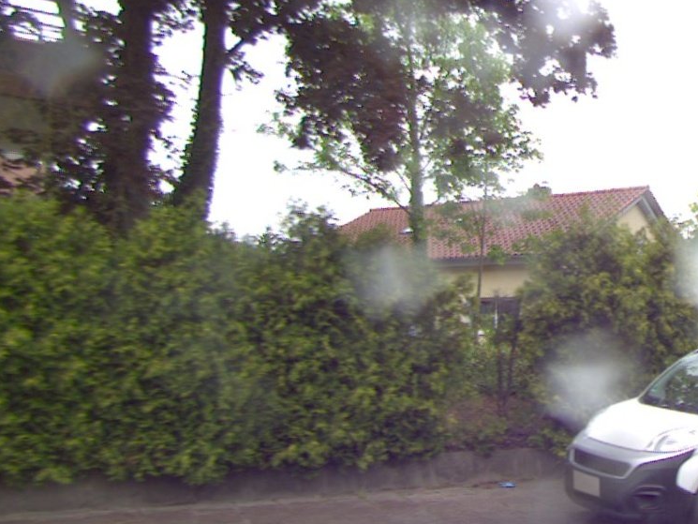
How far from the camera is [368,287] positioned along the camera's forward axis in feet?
31.8

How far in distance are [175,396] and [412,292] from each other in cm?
252

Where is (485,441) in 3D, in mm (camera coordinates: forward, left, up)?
(10301, -1522, -1941)

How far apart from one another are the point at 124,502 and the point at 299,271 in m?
2.61

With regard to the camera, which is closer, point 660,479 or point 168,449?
point 660,479

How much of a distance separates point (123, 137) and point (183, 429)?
3026 millimetres

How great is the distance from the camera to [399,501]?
9060 millimetres

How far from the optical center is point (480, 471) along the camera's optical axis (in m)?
10.2

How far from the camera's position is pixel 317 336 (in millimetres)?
9521

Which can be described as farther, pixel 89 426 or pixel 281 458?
pixel 281 458

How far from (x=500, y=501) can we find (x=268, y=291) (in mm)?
3000

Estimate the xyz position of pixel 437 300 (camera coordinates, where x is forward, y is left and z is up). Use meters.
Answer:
(9.95, -0.94, -0.38)

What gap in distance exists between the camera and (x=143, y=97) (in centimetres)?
955

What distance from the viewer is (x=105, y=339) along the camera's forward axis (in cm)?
900

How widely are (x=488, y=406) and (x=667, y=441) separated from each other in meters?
5.21

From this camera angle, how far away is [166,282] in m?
9.20

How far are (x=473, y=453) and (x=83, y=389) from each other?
3.98m

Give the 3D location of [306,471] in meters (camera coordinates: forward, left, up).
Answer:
(9.62, 0.41, -2.04)

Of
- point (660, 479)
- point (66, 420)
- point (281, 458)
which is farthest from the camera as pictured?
point (281, 458)

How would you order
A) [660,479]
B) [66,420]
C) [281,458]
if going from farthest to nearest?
[281,458]
[66,420]
[660,479]

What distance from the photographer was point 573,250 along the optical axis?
1073 cm

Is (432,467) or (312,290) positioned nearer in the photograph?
(312,290)

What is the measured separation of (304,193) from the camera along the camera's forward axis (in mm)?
9865
